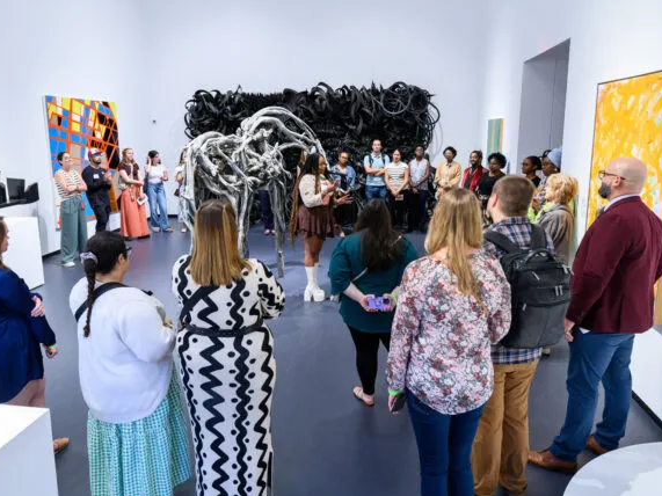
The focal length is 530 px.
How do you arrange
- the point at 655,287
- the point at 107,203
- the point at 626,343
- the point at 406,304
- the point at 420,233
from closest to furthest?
1. the point at 406,304
2. the point at 626,343
3. the point at 655,287
4. the point at 107,203
5. the point at 420,233

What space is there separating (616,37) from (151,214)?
816cm

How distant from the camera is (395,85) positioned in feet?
34.2

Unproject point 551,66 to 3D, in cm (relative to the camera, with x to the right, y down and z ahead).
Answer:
(270, -224, 678)

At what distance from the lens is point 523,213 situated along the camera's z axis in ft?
8.08

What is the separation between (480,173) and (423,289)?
6.07m

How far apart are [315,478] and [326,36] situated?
9.66 metres

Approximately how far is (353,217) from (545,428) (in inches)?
249

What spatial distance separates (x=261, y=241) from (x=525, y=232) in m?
6.83

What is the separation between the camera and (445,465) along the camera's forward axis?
7.24 feet

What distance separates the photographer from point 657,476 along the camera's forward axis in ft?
9.00

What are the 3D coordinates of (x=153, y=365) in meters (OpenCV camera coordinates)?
(-0.77, 0.51, 2.27)

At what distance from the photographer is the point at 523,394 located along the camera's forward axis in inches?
101

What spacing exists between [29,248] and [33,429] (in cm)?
530

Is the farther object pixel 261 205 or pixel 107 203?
pixel 261 205

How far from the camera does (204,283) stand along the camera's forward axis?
2.03m

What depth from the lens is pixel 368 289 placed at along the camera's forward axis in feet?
10.3

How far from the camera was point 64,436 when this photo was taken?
3191 mm

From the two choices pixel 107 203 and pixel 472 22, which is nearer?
pixel 107 203

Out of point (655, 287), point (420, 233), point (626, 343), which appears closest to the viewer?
point (626, 343)

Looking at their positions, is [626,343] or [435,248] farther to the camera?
[626,343]

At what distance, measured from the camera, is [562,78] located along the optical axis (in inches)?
270

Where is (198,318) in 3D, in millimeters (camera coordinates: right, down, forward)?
(-521, 275, 2075)
